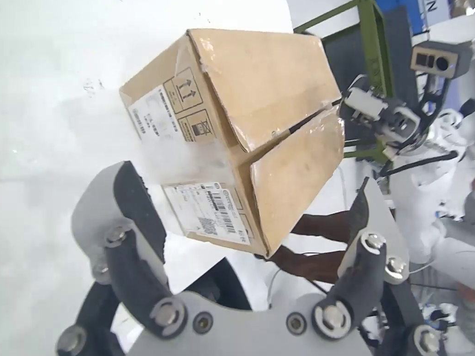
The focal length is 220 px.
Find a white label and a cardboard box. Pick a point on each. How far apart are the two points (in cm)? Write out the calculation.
White label: at (151, 113), depth ≈ 25.8 cm
Cardboard box: at (213, 110), depth ≈ 19.8 cm
Offset across the image ≈ 8.5 cm
Depth offset = 25.8 − 19.8 = 6.0 cm
Straight-line distance = √(offset across the image² + depth offset²) = √(8.5² + 6.0²) = 10.4 cm
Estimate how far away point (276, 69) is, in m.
0.278
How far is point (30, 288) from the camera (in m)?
0.209
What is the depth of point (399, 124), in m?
0.288
